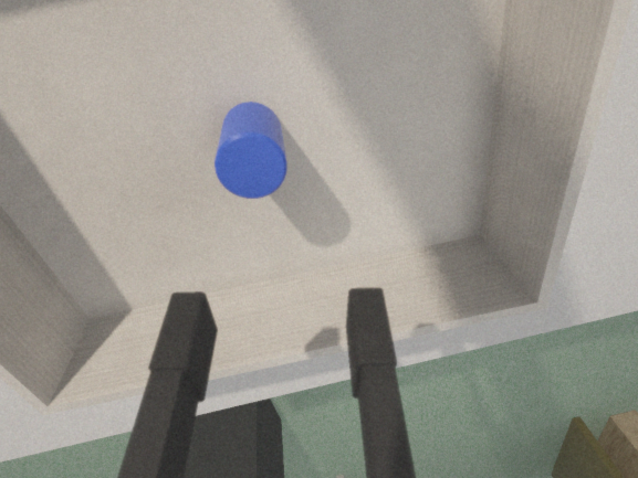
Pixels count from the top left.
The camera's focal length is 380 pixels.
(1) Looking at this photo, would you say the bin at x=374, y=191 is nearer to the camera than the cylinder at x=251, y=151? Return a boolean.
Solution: false
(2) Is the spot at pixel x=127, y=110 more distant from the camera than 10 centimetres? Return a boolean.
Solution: true
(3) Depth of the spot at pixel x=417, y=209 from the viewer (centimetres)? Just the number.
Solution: 22.5
